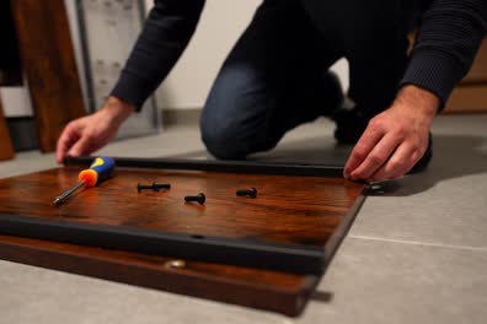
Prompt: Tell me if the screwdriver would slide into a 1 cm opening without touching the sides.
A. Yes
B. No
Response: B. No

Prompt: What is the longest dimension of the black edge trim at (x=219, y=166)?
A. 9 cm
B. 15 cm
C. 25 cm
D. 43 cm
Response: D. 43 cm

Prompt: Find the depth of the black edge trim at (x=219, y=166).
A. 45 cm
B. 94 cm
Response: B. 94 cm

